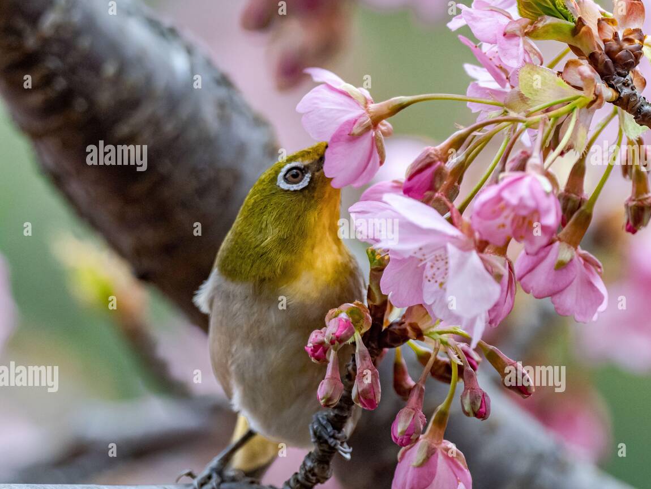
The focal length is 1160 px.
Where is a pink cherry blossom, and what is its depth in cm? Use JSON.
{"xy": [429, 261], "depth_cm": 24.0}
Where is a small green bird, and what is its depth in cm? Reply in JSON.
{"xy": [277, 300], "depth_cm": 32.0}
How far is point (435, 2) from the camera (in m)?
0.43
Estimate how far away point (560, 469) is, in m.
0.40
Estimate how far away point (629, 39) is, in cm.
24.4
